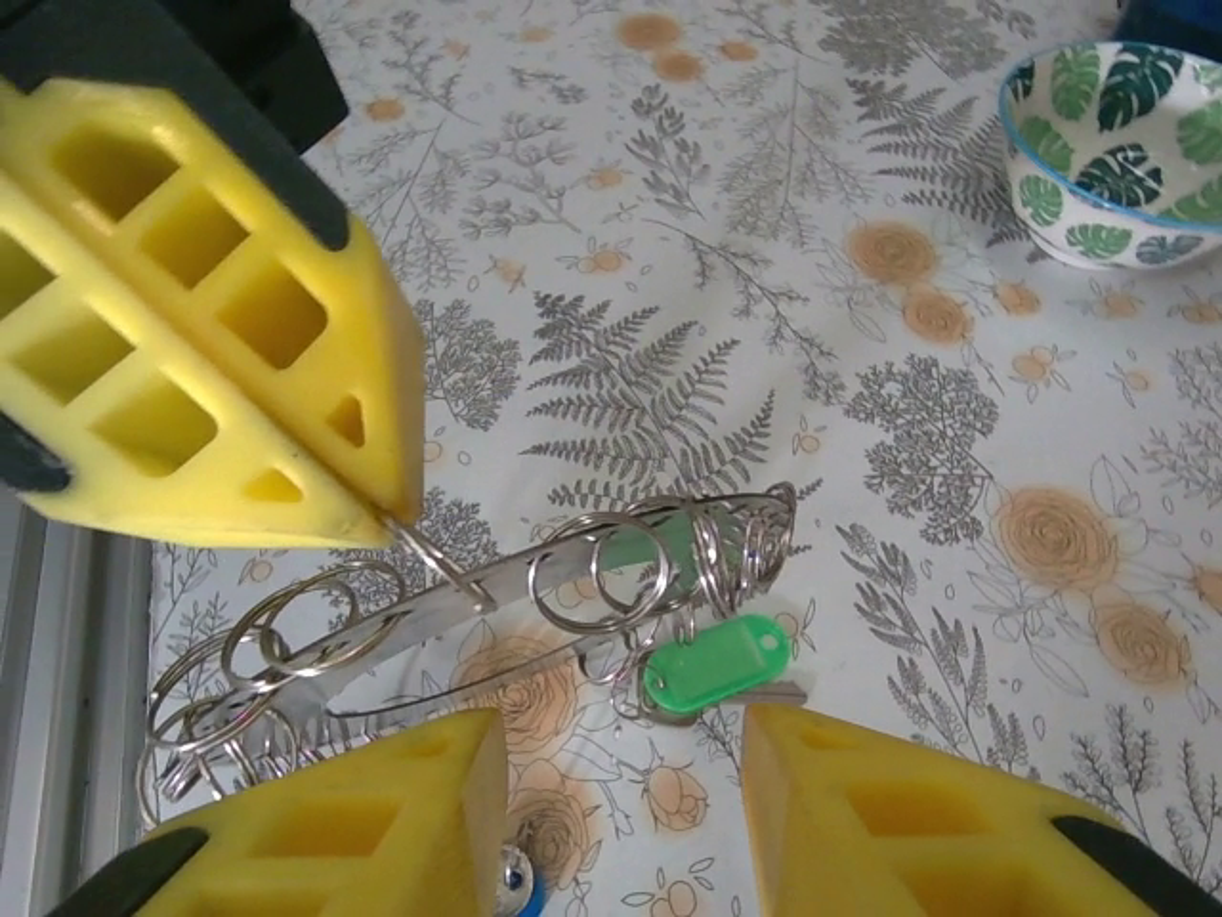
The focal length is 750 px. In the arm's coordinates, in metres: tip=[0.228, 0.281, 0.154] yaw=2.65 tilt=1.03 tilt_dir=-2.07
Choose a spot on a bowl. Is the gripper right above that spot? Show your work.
Bowl: pixel (1117, 153)
Where the gripper would land: (616, 859)
Error right in the picture ≈ 0.241 m
Error up in the picture ≈ 0.287 m
Picture right, in the arm's axes = (cos(yaw), sin(yaw)) = (cos(2.65), sin(2.65)) = (-0.882, 0.472)
Picture up, in the arm's axes = (-sin(yaw), cos(yaw)) = (-0.472, -0.882)
Move = error right × picture right + error up × picture up = 0.241 × (-0.882, 0.472) + 0.287 × (-0.472, -0.882) = (-0.348, -0.139) m
Goal = tip + move = (0.228, 0.281) + (-0.348, -0.139) = (-0.120, 0.142) m
Distance to move = √((-0.348)² + (-0.139)²) = 0.375 m
Lined up (within 0.02 m)? 0.375 ≥ 0.02, so no
